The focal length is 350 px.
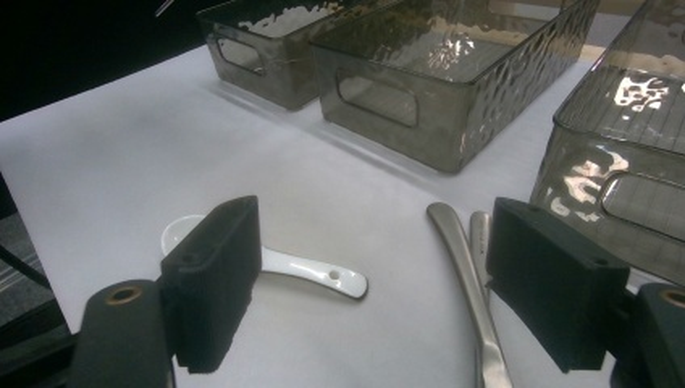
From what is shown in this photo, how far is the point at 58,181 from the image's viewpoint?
1.067ft

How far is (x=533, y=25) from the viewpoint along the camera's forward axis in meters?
0.401

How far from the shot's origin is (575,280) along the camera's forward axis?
0.227 ft

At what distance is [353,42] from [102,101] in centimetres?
32.8

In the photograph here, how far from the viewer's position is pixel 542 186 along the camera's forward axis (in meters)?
0.206

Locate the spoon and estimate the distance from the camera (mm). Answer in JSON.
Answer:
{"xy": [278, 264], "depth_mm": 219}

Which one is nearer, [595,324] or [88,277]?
[595,324]

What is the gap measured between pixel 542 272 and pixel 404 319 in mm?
127

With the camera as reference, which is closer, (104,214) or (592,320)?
(592,320)

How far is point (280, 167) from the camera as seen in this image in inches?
11.93

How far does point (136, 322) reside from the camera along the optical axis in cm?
5.6

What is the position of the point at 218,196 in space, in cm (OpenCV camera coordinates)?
(-10.0, 0.2, 28.5)

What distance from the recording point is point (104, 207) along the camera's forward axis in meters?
0.290

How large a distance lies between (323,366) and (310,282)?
51 mm

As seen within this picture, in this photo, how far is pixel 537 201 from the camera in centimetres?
21.4

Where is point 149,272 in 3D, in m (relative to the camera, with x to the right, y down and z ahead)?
(-0.130, 0.053, 0.236)

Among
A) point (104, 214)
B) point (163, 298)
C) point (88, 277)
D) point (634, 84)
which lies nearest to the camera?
point (163, 298)

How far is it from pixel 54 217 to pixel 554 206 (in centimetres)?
37.4
